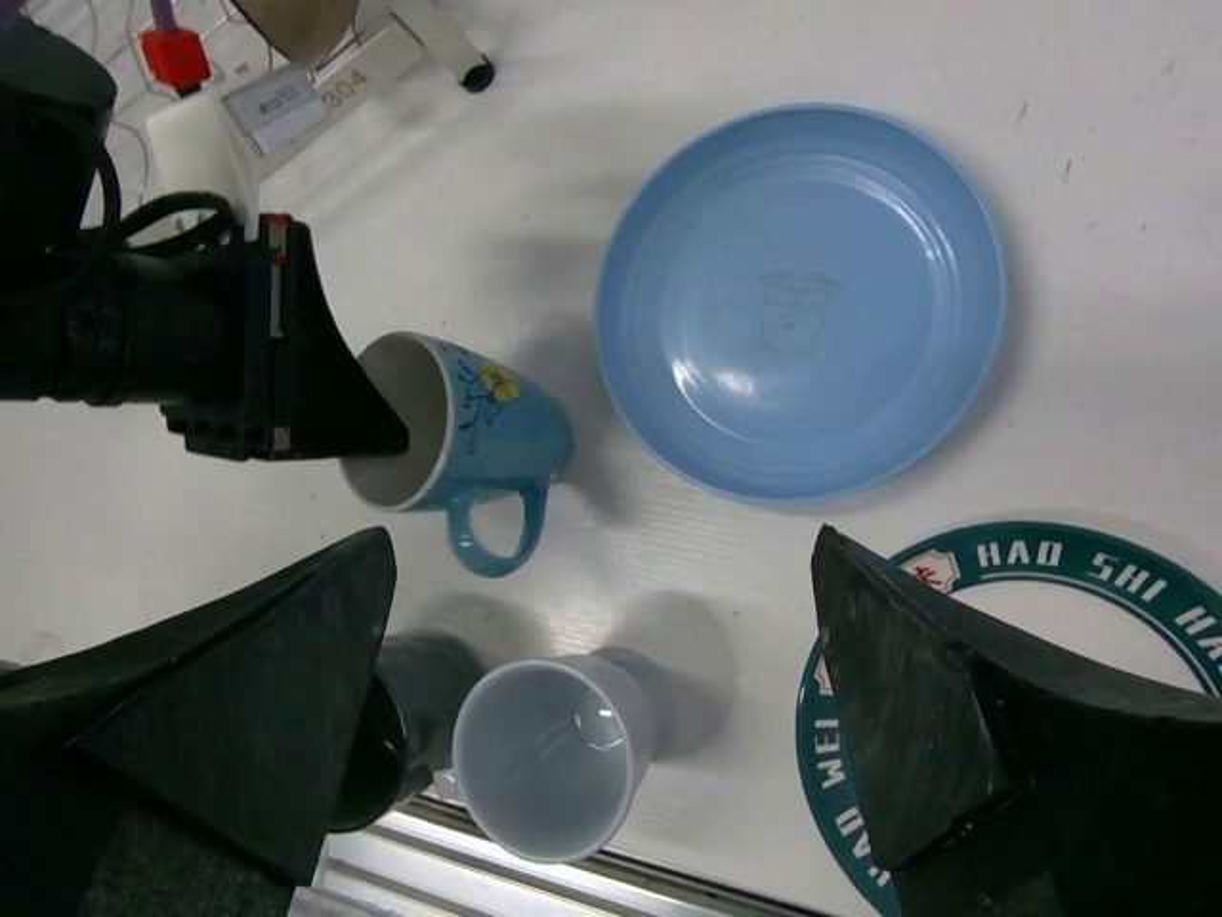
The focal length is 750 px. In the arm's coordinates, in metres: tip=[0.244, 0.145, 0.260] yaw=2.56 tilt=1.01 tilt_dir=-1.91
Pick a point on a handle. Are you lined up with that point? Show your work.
Handle: at (478, 558)
Where the gripper would land if lowered straight down: (794, 532)
Offset right in the picture: about -0.133 m
Offset up in the picture: about -0.013 m
Picture right, in the arm's axes = (cos(yaw), sin(yaw)) = (cos(2.56), sin(2.56)) = (-0.836, 0.549)
Picture up, in the arm's axes = (-sin(yaw), cos(yaw)) = (-0.549, -0.836)
Move = offset right * picture right + offset up * picture up = -0.133 * (-0.836, 0.549) + (-0.013) * (-0.549, -0.836) = (0.118, -0.062) m
New position = tip + move = (0.244, 0.145) + (0.118, -0.062) = (0.362, 0.083) m
Length of the move = sqrt(0.118^2 + (-0.062)^2) = 0.133 m
Lined up (within 0.02 m)? 0.133 >= 0.02, so no
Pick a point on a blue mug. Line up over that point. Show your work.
Blue mug: at (489, 434)
Where the gripper would land if lowered straight down: (794, 532)
Offset right in the picture: about -0.123 m
Offset up in the picture: about 0.044 m
Picture right, in the arm's axes = (cos(yaw), sin(yaw)) = (cos(2.56), sin(2.56)) = (-0.836, 0.549)
Picture up, in the arm's axes = (-sin(yaw), cos(yaw)) = (-0.549, -0.836)
Move = offset right * picture right + offset up * picture up = -0.123 * (-0.836, 0.549) + 0.044 * (-0.549, -0.836) = (0.079, -0.104) m
New position = tip + move = (0.244, 0.145) + (0.079, -0.104) = (0.323, 0.041) m
Length of the move = sqrt(0.079^2 + (-0.104)^2) = 0.131 m
Lined up before the move (within 0.02 m)? 0.131 >= 0.02, so no
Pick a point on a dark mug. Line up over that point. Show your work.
Dark mug: at (426, 673)
Where the gripper would land if lowered straight down: (794, 532)
Offset right in the picture: about -0.181 m
Offset up in the picture: about -0.075 m
Picture right, in the arm's axes = (cos(yaw), sin(yaw)) = (cos(2.56), sin(2.56)) = (-0.836, 0.549)
Picture up, in the arm's axes = (-sin(yaw), cos(yaw)) = (-0.549, -0.836)
Move = offset right * picture right + offset up * picture up = -0.181 * (-0.836, 0.549) + (-0.075) * (-0.549, -0.836) = (0.192, -0.037) m
New position = tip + move = (0.244, 0.145) + (0.192, -0.037) = (0.436, 0.108) m
Length of the move = sqrt(0.192^2 + (-0.037)^2) = 0.196 m
Lined up before the move (within 0.02 m)? 0.196 >= 0.02, so no
